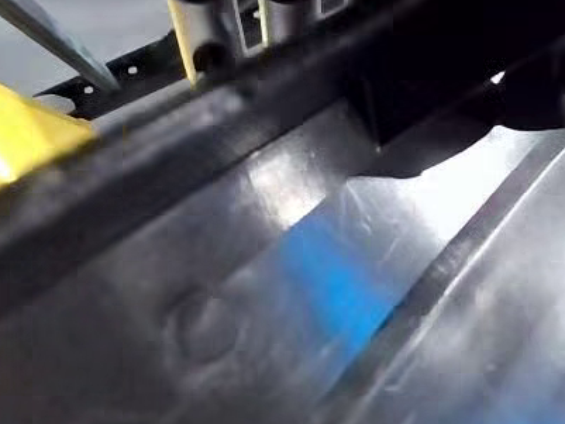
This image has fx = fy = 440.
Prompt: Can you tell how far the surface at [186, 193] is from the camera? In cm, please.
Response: Around 8 cm.

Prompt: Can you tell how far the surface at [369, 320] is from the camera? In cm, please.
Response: Around 11 cm.

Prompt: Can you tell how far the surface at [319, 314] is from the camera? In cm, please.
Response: Around 10 cm.

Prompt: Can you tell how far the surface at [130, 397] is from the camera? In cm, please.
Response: Around 8 cm.

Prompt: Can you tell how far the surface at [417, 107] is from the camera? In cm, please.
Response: Around 9 cm.

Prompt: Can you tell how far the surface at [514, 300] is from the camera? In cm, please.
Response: Around 13 cm.

